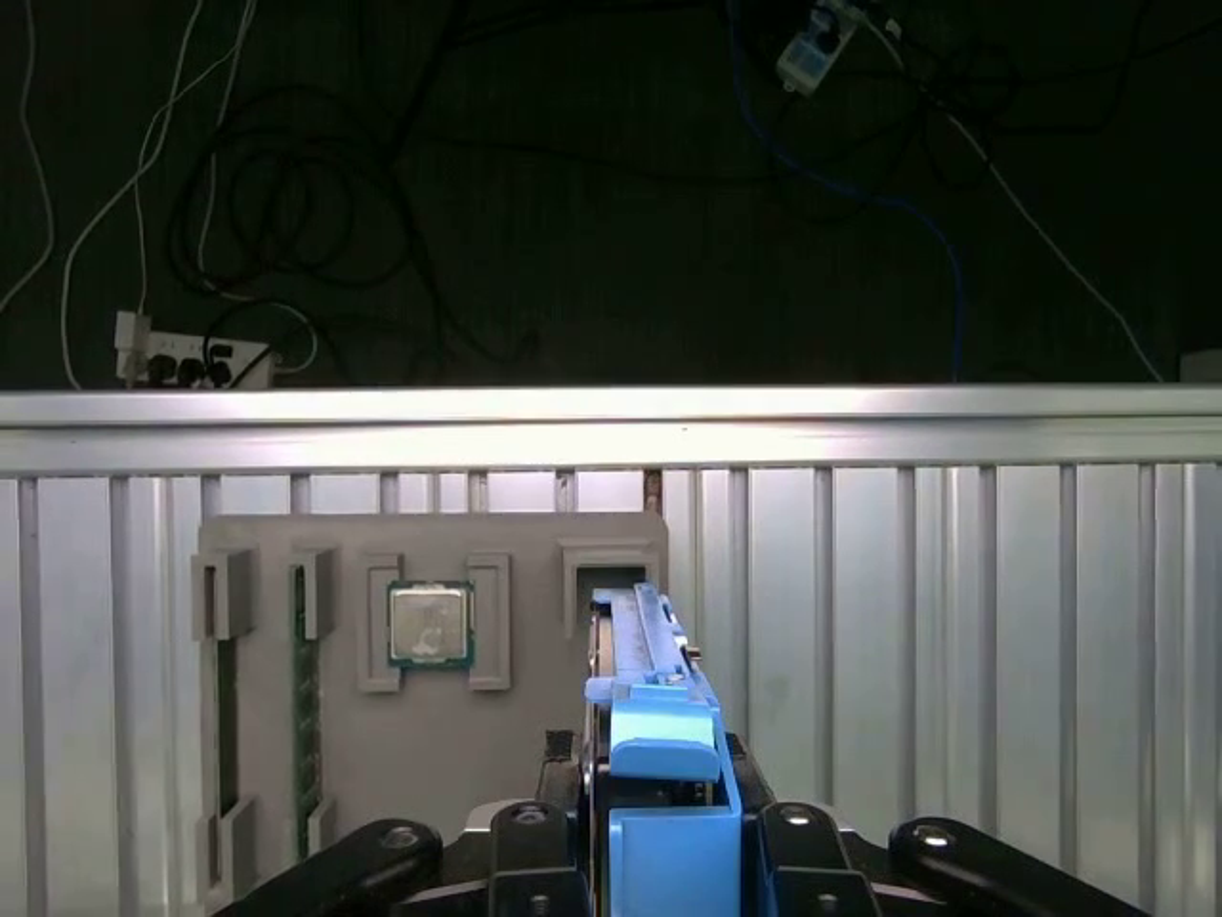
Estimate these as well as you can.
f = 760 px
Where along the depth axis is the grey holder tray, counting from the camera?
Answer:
0.333 meters.
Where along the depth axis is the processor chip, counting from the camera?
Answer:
0.320 meters.
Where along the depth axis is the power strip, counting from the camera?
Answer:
1.142 meters.
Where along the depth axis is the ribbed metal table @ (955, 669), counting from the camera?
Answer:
0.356 meters.
